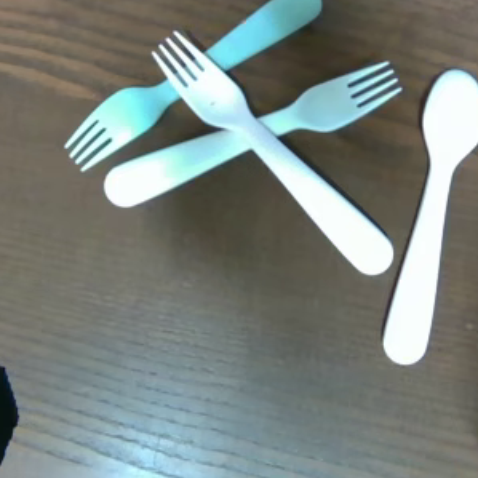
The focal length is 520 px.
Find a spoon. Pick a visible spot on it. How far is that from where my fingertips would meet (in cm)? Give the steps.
Where the fingertips would meet: pixel (244, 394), depth ≈ 9.5 cm
Spoon: pixel (458, 107), depth ≈ 28.0 cm
Forward = object depth − fingertip depth = 28.0 − 9.5 = 18.5 cm
Right of the fingertips ≈ 11.4 cm
Down from the fingertips ≈ -8.9 cm
Total distance = √(forward² + right² + down²) = √(18.5² + 11.4² + (-8.9)²) = 23.5 cm
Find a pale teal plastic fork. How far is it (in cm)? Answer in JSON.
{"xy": [130, 111], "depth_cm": 26.7}
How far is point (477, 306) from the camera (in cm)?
26.7
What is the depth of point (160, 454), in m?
0.250
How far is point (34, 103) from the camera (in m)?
0.275
